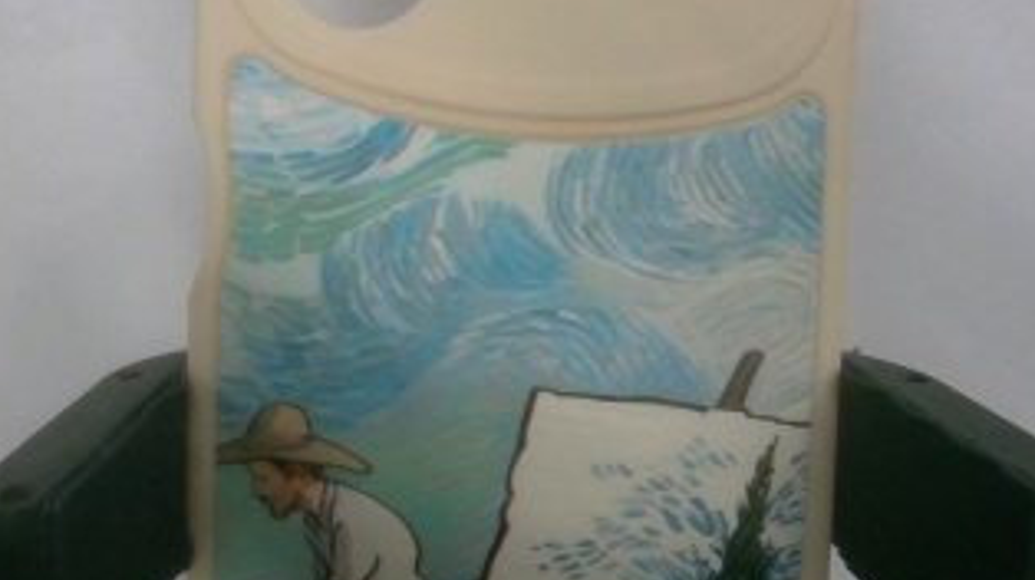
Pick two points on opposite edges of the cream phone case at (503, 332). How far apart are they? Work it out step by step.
Actual size ≈ 7.0 cm
Endpoints: (192, 332), (835, 332)
Size in the image = 835 - 192 = 643 px
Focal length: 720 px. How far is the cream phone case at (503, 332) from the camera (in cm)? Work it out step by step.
Distance from the camera = focal length × actual size / size in the image = 720 × 7.0 / 643 = 7.8 cm
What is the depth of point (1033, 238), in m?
0.132
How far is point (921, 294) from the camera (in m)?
0.130
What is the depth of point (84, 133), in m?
0.134
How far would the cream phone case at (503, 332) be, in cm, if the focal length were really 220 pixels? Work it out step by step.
Distance from the camera = focal length × actual size / size in the image = 220 × 7.0 / 643 = 2.4 cm
